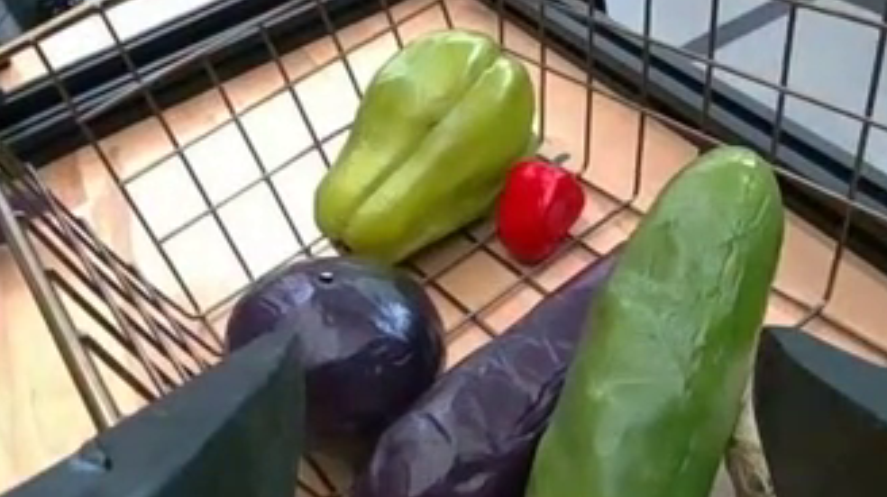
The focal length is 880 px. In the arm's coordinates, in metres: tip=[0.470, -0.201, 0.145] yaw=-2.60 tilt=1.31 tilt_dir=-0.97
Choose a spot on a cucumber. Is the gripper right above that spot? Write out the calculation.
Cucumber: pixel (642, 403)
Going straight down, the gripper lands: below the picture
Error right in the picture ~ 0.018 m
Error up in the picture ~ 0.066 m
Picture right, in the arm's axes = (cos(yaw), sin(yaw)) = (cos(-2.60), sin(-2.60)) = (-0.857, -0.516)
Picture up, in the arm's axes = (-sin(yaw), cos(yaw)) = (0.516, -0.857)
Move = error right * picture right + error up * picture up = 0.018 * (-0.857, -0.516) + 0.066 * (0.516, -0.857) = (0.019, -0.066) m
Goal = tip + move = (0.470, -0.201) + (0.019, -0.066) = (0.489, -0.267) m
Length of the move = sqrt(0.019**2 + (-0.066)**2) = 0.069 m
Lined up (within 0.02 m)? 0.069 >= 0.02, so no
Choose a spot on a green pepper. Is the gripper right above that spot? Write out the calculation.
Green pepper: pixel (428, 141)
Going straight down, the gripper lands: below the picture
Error right in the picture ~ -0.036 m
Error up in the picture ~ 0.210 m
Picture right, in the arm's axes = (cos(yaw), sin(yaw)) = (cos(-2.60), sin(-2.60)) = (-0.857, -0.516)
Picture up, in the arm's axes = (-sin(yaw), cos(yaw)) = (0.516, -0.857)
Move = error right * picture right + error up * picture up = -0.036 * (-0.857, -0.516) + 0.210 * (0.516, -0.857) = (0.139, -0.161) m
Goal = tip + move = (0.470, -0.201) + (0.139, -0.161) = (0.609, -0.362) m
Length of the move = sqrt(0.139**2 + (-0.161)**2) = 0.213 m
Lined up (within 0.02 m)? 0.213 >= 0.02, so no
